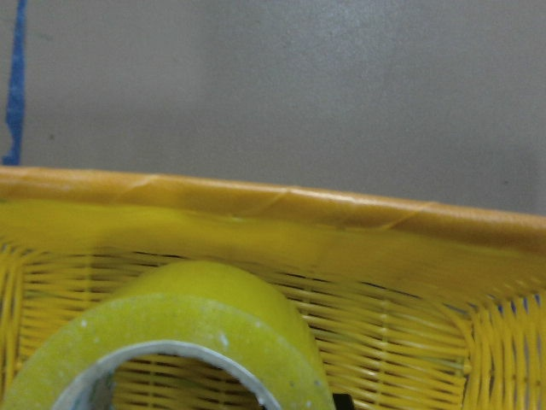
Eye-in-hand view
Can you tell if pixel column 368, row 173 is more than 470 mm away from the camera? No.
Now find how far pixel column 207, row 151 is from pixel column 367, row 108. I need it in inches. 3.2 in or so.
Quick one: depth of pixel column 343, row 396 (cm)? Its depth is about 16.0 cm.
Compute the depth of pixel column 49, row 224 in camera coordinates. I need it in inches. It's roughly 6.2 in from the lens.
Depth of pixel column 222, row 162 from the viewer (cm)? About 19.9 cm from the camera.
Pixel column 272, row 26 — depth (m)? I'd say 0.196 m.
